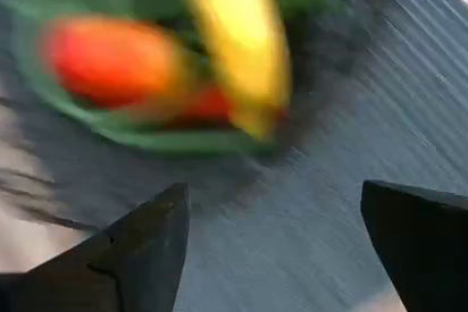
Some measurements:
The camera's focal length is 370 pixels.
> Is the banana seen at column 231, row 19 to the gripper's left or to its right?
left
> Looking at this wrist-camera photo, should the end effector go up or down to be pointed right at the banana seen at column 231, row 19?
up
> How far forward along the gripper's pointing direction does the banana seen at column 231, row 19 sit relative to the gripper's fingertips?
about 129 mm
